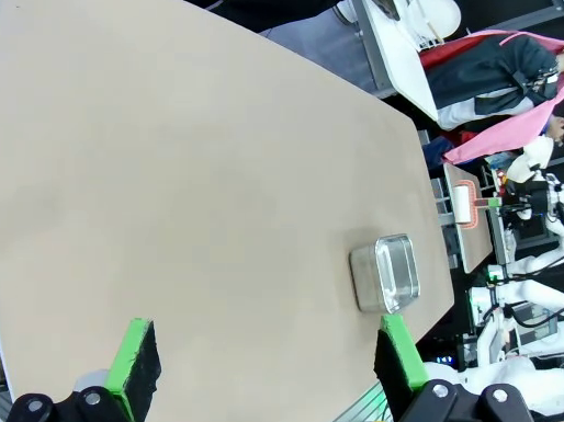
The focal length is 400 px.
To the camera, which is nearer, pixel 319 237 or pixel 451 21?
pixel 319 237

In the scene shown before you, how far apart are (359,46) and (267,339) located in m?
3.782

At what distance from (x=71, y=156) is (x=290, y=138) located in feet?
1.143

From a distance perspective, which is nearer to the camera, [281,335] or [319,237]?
[281,335]

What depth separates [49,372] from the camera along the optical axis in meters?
0.249

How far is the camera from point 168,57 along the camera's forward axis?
427 mm

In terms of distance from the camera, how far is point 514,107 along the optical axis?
1.739 meters

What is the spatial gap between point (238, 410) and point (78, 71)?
1.250ft

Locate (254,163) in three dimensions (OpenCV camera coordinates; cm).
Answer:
(-3.6, -6.1, 50.8)

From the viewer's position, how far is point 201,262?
1.315 ft

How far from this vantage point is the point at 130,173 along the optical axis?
0.355 m

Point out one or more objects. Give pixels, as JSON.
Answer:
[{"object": "small steel pan", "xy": [385, 272]}]

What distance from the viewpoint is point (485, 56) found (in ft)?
5.634

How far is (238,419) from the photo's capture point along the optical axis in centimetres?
38.4

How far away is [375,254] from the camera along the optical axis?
61.0cm

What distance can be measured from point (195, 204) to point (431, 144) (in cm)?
197.1

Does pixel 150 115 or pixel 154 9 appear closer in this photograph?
pixel 150 115

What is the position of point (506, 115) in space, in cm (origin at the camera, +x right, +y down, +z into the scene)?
(117.3, -49.7, 181.4)
